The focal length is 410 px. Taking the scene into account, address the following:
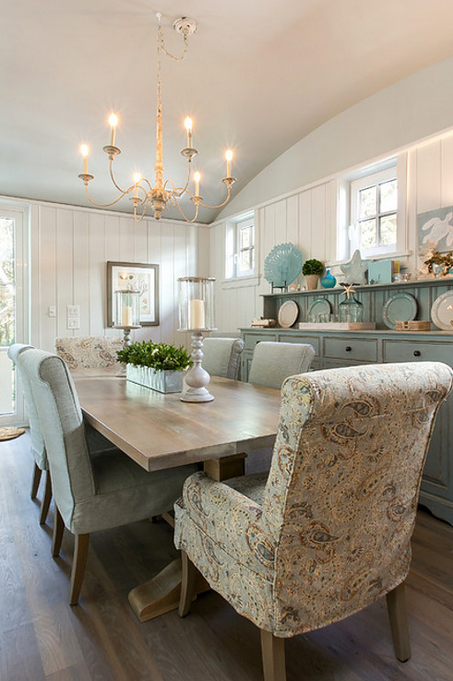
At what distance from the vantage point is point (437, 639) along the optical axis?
58.9 inches

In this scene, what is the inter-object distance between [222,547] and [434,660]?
0.86 meters

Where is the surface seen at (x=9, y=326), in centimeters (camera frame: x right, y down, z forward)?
(-223, -15, 423)

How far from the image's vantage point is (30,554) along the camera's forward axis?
2034mm

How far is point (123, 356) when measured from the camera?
2.42 meters

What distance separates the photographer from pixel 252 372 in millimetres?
2580

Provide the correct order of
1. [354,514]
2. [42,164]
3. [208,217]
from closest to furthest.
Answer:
[354,514]
[42,164]
[208,217]

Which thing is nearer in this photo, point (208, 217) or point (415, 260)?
point (415, 260)

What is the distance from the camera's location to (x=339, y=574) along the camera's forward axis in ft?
3.67

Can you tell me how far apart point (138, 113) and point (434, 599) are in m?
3.42

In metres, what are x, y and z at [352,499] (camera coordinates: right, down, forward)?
(0.31, 0.39, 1.05)

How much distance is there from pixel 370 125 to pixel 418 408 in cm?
275

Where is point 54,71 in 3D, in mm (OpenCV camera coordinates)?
(-1111, -1744, 2598)

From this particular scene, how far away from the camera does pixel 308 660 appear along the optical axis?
141cm

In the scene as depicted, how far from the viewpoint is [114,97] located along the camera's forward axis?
9.42ft

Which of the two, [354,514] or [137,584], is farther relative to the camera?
[137,584]

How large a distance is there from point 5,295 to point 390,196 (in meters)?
3.72

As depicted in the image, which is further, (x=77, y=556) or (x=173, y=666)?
(x=77, y=556)

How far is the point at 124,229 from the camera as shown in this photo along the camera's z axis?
15.1 ft

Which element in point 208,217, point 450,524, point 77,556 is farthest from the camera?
point 208,217

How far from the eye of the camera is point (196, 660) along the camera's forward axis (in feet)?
4.59

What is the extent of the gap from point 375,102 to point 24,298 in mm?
3676

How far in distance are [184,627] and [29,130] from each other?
343 centimetres
